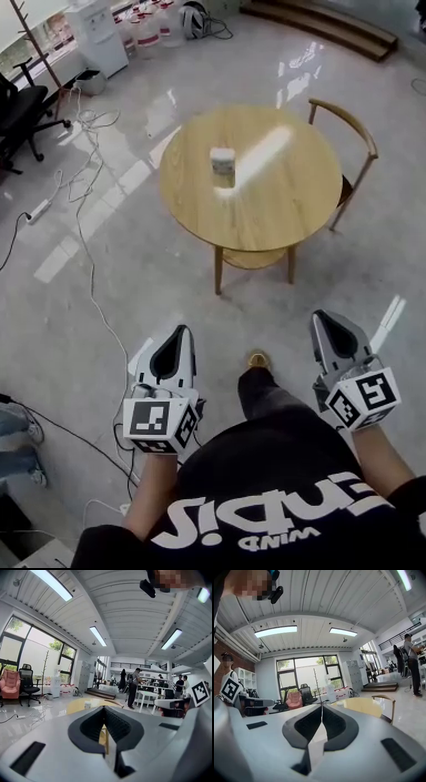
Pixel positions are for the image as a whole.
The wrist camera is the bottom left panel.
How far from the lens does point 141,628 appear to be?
1.656 meters

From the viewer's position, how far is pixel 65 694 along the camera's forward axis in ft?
7.701

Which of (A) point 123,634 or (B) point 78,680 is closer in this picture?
(A) point 123,634

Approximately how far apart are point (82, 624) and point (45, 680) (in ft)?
9.050

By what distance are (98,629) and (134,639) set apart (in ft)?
5.262

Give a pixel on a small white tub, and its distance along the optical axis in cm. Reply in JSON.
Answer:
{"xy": [88, 704], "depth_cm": 58.6}

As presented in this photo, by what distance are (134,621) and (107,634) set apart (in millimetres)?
1030

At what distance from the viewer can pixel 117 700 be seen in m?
3.290

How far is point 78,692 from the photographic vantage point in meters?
2.842

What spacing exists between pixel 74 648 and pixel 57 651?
110.4 cm

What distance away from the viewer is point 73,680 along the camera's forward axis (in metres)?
3.215

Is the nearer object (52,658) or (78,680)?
(52,658)

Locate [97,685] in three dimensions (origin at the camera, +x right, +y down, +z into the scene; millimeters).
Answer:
(-769, 850, 5326)

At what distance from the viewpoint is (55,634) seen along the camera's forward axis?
6.281 feet

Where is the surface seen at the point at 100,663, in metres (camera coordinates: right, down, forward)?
(-0.480, -1.137, 5.316)

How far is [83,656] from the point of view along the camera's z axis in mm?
3788

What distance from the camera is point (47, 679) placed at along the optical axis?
211.6 centimetres
